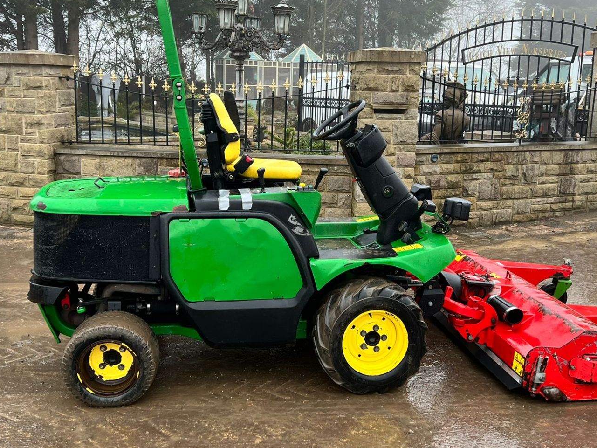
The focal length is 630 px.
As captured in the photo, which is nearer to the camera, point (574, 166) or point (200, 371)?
point (200, 371)

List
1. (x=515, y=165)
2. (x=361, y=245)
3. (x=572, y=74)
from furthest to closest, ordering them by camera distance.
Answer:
(x=572, y=74), (x=515, y=165), (x=361, y=245)

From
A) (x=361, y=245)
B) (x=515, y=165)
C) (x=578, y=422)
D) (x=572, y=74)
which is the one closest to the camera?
(x=578, y=422)

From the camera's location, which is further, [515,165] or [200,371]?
[515,165]

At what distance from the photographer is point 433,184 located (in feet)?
25.4

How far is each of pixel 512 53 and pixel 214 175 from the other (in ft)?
23.2

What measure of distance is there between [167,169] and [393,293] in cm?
453

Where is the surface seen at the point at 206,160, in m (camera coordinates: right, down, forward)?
(-0.67, -0.47, 4.61)

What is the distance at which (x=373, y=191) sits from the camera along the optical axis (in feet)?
13.1

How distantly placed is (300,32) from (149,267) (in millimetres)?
29509

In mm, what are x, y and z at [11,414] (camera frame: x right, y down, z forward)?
(-1557, 1028, 3485)

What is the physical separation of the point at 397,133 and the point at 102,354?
4685 millimetres

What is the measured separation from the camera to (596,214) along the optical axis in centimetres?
888

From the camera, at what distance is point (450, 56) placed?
347 inches

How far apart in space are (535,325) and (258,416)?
1709 mm

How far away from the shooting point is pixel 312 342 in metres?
4.27

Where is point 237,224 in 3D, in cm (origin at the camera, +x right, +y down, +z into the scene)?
(-33, 0, 349)

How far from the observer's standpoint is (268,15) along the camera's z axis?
29967 mm

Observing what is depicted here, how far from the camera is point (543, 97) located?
8.94m

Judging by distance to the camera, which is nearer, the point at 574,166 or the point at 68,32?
the point at 574,166

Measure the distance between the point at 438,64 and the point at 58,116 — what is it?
19429mm

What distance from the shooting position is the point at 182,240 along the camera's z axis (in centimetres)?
347

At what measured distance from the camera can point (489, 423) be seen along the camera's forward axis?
11.4ft
